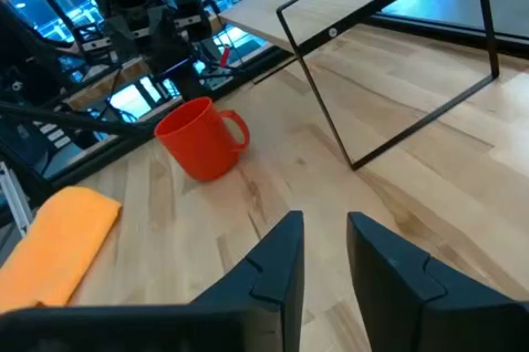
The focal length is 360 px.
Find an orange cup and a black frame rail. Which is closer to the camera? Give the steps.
Orange cup: at (192, 132), depth ≈ 45.4 cm
Black frame rail: at (373, 9), depth ≈ 32.2 cm
Comparison: 32.2 < 45.4
Closer: black frame rail
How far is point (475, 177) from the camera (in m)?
0.312
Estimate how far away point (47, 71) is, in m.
1.964
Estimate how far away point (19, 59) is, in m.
2.340
